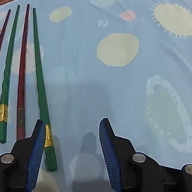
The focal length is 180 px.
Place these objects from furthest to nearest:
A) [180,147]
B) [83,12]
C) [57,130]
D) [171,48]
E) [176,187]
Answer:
[83,12] > [171,48] > [57,130] > [180,147] > [176,187]

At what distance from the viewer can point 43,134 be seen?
0.366 feet

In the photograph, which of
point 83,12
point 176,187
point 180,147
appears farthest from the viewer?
point 83,12

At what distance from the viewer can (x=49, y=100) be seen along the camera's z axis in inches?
6.45

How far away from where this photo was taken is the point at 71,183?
0.12m

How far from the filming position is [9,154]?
0.248 ft

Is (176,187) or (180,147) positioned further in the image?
(180,147)

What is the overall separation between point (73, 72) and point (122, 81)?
5.0 cm

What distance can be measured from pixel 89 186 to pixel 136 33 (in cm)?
16.1

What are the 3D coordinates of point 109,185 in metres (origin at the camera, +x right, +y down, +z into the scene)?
(0.012, 0.067, 0.121)

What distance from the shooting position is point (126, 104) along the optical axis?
0.15m

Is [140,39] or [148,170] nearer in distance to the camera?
[148,170]

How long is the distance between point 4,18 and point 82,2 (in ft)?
0.45

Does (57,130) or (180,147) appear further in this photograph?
(57,130)

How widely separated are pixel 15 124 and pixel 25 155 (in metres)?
0.09

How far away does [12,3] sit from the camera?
0.905ft

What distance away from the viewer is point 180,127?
136 mm

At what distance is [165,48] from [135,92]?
0.207 ft

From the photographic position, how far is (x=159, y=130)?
13.7cm

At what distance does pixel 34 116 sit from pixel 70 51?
0.268ft

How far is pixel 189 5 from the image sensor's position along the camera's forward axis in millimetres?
204

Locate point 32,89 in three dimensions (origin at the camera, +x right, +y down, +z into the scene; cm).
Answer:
(-6.4, -0.6, 17.2)

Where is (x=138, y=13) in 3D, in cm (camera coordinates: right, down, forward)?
(5.7, -10.3, 20.5)
